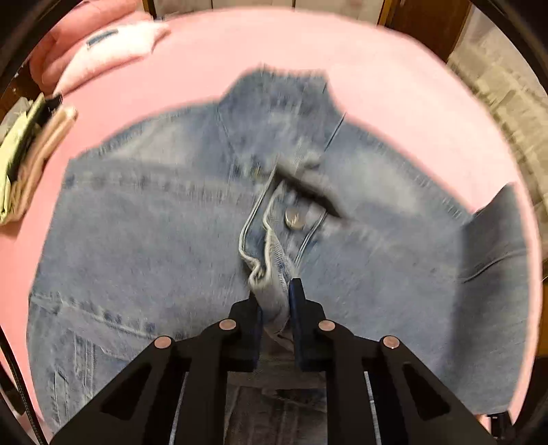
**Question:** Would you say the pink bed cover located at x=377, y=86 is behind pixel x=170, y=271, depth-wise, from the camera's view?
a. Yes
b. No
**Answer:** a

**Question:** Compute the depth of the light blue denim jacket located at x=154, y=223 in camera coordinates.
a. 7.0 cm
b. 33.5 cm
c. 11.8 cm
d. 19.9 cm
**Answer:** c

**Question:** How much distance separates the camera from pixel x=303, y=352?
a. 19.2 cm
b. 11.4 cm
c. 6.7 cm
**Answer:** c

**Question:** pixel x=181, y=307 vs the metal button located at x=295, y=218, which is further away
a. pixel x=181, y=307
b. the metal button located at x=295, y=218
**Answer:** b

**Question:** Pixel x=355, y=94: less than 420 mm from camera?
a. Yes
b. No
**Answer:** a

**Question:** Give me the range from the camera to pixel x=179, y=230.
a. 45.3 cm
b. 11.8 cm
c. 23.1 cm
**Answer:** b

